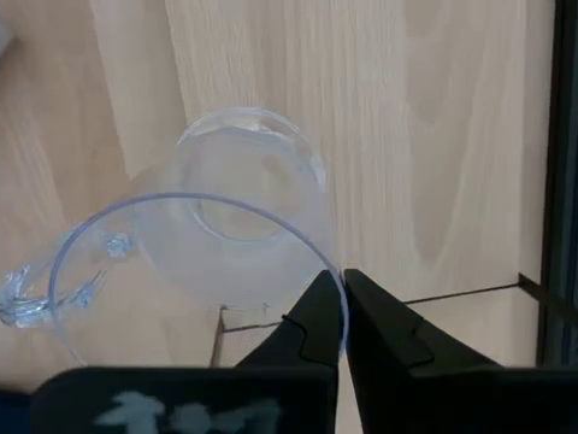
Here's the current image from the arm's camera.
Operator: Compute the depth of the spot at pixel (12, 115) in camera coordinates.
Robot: Around 250 millimetres
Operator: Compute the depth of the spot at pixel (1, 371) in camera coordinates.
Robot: Around 294 millimetres
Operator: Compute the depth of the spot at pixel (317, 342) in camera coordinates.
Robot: Around 65 millimetres
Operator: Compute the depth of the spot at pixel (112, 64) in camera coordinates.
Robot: Around 246 millimetres
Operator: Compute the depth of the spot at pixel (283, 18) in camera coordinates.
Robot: Around 205 millimetres
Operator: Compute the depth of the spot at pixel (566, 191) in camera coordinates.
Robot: Around 265 millimetres
